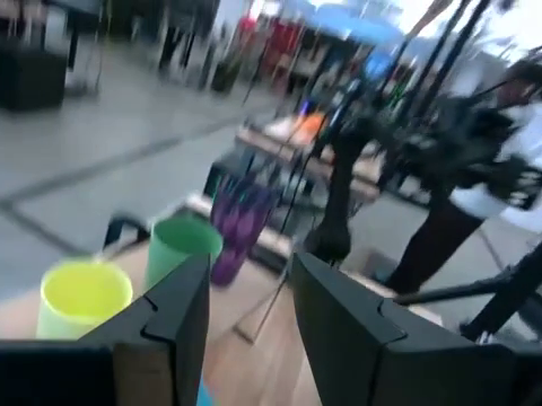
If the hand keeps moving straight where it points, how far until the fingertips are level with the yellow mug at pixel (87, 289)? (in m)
0.242 m.
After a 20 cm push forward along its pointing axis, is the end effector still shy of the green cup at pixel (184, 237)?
Yes.
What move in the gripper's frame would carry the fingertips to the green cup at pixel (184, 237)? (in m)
0.061 m to the left / 0.140 m down / 0.326 m forward.
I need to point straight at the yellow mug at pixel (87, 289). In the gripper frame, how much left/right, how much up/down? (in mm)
158 mm to the left / 163 mm down.
